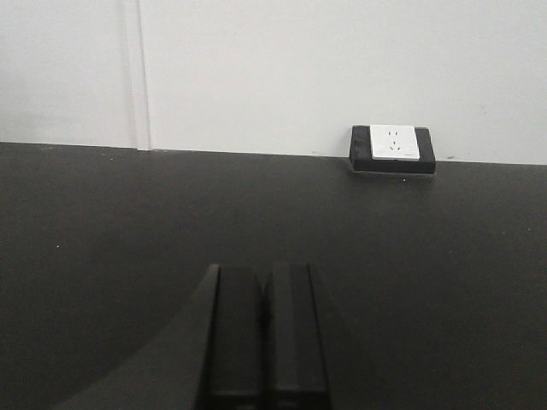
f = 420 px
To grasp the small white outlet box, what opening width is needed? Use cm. ~8.4 cm
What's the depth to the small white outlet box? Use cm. ~79.3 cm
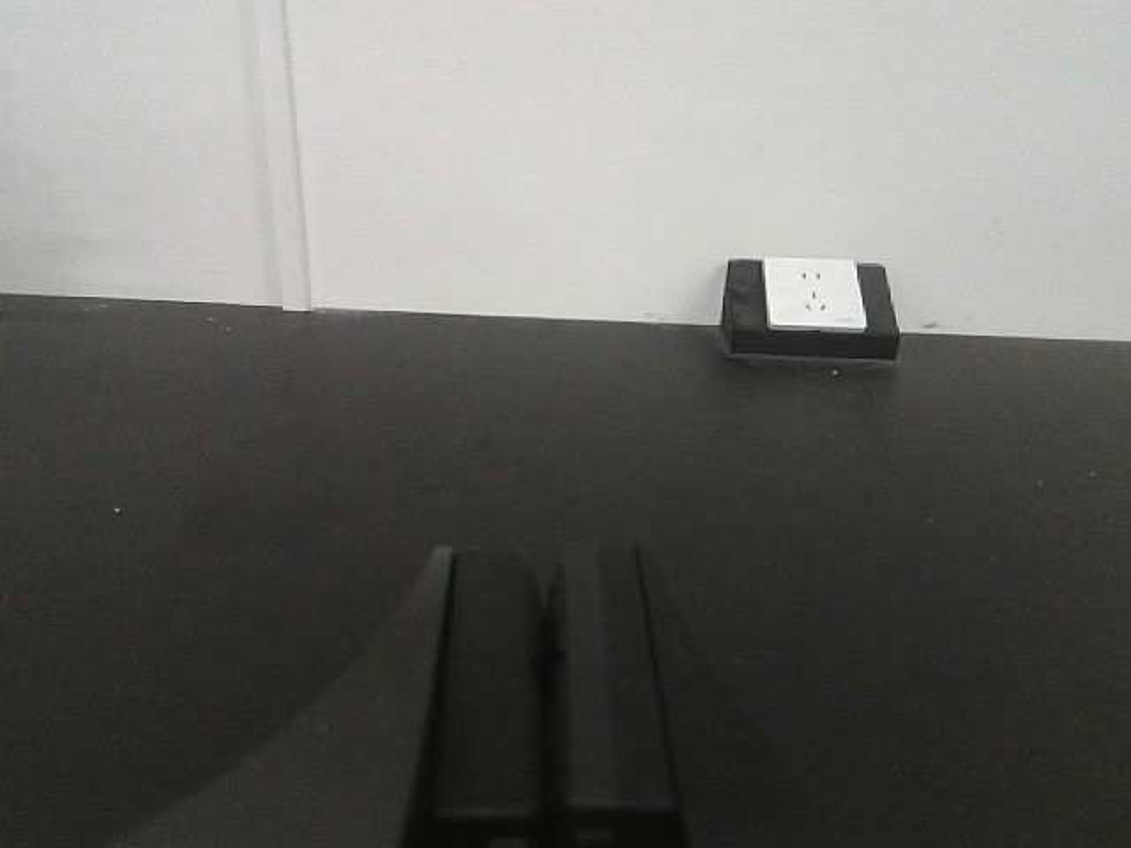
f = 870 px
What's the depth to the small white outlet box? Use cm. ~79.3 cm
